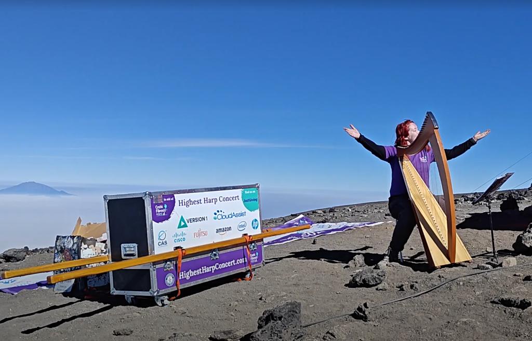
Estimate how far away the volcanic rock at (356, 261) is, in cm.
813.3
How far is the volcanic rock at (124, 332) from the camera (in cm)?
576.2
